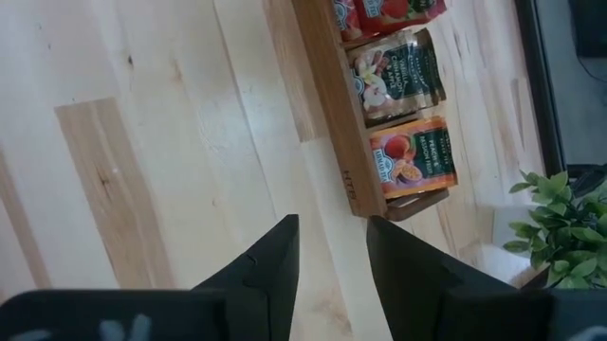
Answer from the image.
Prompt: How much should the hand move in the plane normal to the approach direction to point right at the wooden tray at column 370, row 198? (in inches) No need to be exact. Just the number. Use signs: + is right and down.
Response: [2, 3]

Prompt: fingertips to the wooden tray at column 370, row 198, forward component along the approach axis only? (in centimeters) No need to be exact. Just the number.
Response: 16

